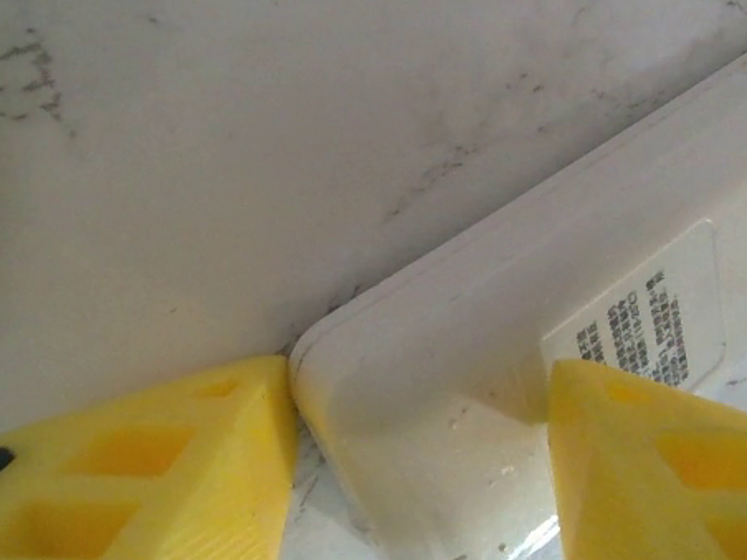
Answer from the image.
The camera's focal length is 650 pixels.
In this image, the remote control sits on the gripper's right.
To line up on the remote control, the camera view shows the gripper should go up.
